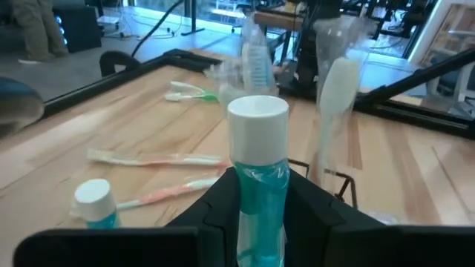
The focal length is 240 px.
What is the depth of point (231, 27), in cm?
437.8
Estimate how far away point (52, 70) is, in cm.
254.6
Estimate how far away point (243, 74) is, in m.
0.14
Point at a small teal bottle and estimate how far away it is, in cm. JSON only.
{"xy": [93, 202], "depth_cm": 15.7}
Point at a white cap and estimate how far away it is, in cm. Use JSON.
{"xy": [258, 133], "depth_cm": 8.4}
